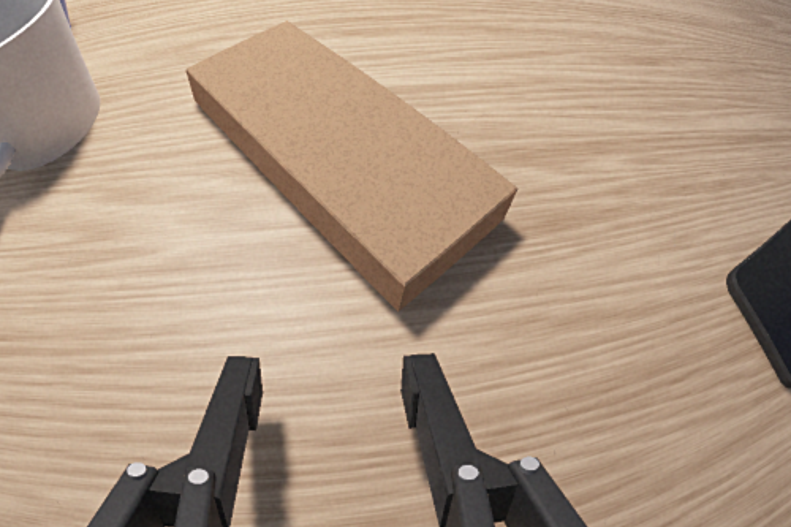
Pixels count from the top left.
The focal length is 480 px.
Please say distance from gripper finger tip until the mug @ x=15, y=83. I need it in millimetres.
The gap is 197 millimetres.
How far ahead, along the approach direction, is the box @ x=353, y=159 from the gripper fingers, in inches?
About 2.7 inches, forward only.
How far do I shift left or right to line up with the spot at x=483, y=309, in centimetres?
About 6.1 centimetres to the right, I think.
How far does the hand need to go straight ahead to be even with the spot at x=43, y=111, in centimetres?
The spot at x=43, y=111: 9.3 centimetres.
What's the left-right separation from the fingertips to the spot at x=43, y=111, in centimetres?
14.9 centimetres to the left, more or less.
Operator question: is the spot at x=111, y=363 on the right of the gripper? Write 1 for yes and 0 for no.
0
